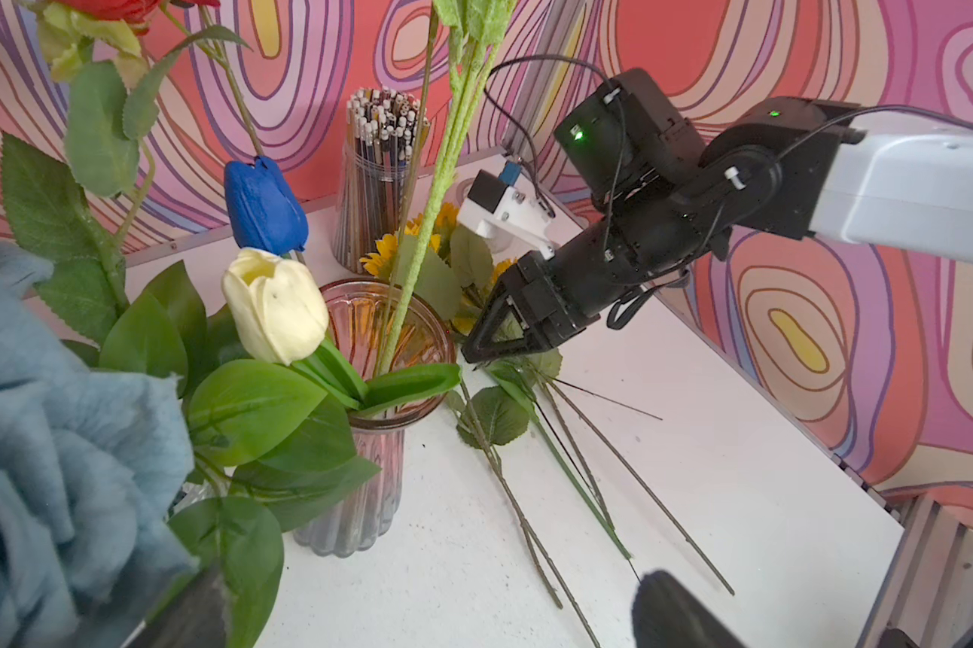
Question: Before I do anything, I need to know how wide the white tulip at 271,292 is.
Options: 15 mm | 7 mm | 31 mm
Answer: 31 mm

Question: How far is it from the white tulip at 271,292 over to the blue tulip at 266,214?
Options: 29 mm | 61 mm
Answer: 61 mm

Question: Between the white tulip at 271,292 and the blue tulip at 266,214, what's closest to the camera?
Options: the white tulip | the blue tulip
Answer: the white tulip

